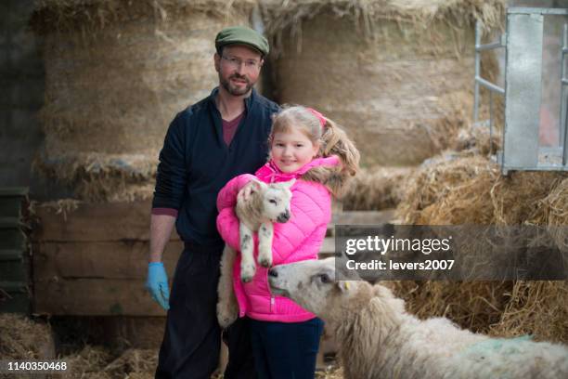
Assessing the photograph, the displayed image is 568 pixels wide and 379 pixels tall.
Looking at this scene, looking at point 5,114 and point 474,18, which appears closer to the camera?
point 474,18

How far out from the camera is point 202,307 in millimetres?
3162

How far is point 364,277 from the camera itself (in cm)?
326

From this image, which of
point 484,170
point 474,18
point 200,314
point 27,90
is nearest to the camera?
point 200,314

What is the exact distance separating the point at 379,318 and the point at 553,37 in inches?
253

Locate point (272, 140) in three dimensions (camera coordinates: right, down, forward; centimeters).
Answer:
(-5, -20, 290)

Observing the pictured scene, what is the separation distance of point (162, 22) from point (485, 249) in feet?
8.92

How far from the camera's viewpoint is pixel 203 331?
3.16m

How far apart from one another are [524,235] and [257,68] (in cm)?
186

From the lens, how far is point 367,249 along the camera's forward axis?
12.0 ft

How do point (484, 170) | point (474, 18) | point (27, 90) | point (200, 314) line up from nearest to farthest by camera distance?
point (200, 314) → point (484, 170) → point (474, 18) → point (27, 90)

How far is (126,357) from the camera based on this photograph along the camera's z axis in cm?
475

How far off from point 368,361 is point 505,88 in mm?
1951

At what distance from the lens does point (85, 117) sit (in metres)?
5.03

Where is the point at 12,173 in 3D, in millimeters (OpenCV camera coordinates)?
(-2637, -158, 6730)

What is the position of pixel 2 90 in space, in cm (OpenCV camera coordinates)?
(-269, -94, 661)

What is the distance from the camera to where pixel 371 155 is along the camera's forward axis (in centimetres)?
563

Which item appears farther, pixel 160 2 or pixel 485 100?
pixel 485 100

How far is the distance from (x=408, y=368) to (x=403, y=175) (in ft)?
9.71

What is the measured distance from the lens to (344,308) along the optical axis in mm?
2719

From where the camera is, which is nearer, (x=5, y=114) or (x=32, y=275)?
(x=32, y=275)

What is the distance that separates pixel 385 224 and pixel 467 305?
871 mm

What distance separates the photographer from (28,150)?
21.9ft
